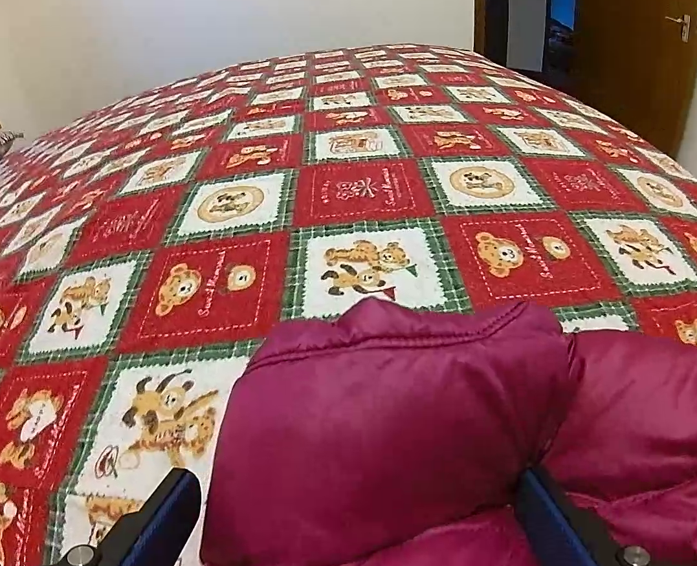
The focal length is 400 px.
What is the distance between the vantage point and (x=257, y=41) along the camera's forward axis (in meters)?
1.660

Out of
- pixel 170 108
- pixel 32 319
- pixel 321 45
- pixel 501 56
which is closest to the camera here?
pixel 32 319

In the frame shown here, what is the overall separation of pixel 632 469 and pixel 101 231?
0.364 metres

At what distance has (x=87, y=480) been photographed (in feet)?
0.422

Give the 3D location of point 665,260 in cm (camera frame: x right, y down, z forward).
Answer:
(21.3, -2.7, 20.7)

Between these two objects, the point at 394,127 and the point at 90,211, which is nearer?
the point at 90,211

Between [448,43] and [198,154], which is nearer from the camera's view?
[198,154]

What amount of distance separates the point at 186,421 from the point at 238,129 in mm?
377

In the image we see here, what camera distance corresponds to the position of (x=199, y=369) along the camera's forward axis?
0.172m

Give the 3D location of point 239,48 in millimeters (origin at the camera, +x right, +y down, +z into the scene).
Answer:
(-524, -1179, 1661)

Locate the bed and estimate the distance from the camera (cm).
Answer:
(364, 198), 27.4 cm

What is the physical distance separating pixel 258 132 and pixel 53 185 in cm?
32.5

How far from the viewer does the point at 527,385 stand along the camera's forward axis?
8.9 centimetres

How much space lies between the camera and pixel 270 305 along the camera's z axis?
0.200 metres

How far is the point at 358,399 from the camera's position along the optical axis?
8.4 centimetres

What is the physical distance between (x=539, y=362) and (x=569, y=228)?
18.4 centimetres

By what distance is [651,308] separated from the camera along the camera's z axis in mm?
176

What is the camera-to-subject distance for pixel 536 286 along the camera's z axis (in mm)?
196
